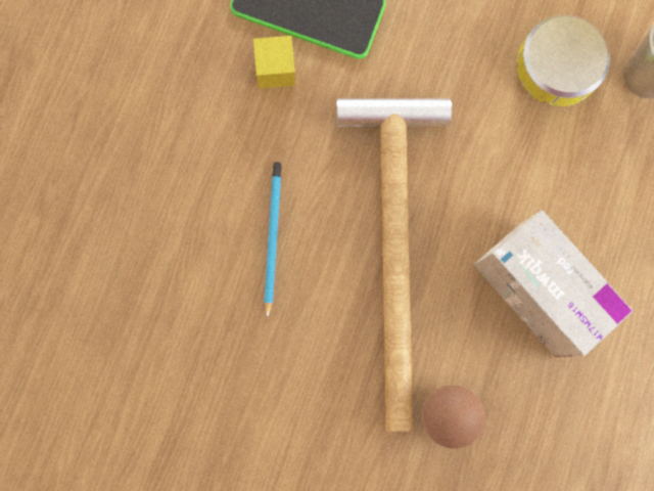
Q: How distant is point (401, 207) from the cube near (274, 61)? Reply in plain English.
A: 18.4 centimetres or so.
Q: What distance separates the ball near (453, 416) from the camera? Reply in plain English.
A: The depth is 69.2 centimetres.
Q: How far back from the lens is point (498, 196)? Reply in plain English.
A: Roughly 78.1 centimetres from the viewpoint.
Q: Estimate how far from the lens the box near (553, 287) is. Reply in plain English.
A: Depth: 68.9 centimetres.
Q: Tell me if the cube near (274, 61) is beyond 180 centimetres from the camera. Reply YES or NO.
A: NO.
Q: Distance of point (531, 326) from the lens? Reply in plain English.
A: That's 75.2 centimetres.
